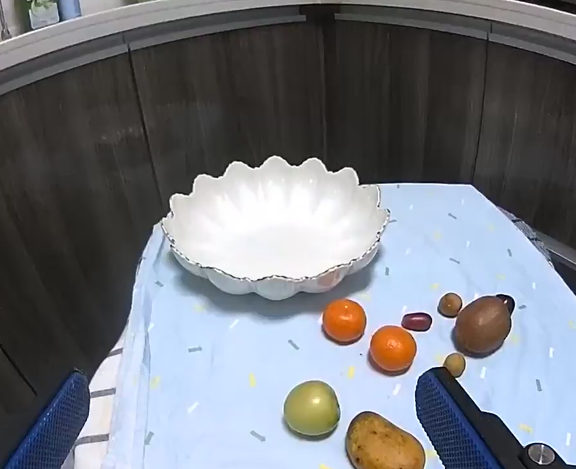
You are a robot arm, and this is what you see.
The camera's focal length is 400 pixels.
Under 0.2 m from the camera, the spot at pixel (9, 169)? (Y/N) N
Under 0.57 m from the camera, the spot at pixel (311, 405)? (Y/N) Y
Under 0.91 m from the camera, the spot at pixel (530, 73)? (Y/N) Y
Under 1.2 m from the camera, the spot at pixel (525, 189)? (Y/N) Y
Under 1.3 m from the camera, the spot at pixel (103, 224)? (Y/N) Y
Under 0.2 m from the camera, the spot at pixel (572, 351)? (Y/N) N
